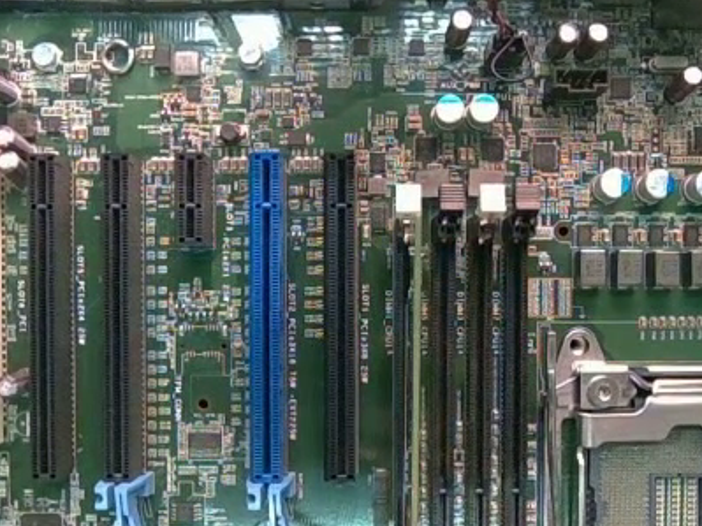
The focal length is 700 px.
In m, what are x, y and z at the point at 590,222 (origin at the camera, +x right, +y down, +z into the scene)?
(0.069, -0.012, 0.198)

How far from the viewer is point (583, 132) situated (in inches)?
7.85

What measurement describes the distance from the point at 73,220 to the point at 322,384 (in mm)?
86

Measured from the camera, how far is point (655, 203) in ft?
0.65

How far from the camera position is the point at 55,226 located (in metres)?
0.20

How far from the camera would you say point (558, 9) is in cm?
20.1

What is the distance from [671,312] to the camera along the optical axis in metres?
0.20

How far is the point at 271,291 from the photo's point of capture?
0.19 meters

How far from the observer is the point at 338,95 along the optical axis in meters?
0.20

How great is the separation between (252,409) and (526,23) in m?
0.14

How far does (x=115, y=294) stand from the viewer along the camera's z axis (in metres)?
0.20

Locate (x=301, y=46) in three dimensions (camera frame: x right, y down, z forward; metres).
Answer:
(-0.014, -0.062, 0.204)

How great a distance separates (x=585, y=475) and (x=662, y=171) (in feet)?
0.29

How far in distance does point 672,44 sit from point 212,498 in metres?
0.19

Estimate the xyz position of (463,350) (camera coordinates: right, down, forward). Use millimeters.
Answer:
(32, 25, 197)

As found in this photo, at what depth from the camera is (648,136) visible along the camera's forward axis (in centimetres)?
19.8

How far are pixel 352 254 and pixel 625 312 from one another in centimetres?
8.0

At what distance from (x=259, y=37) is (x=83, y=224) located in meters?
0.07
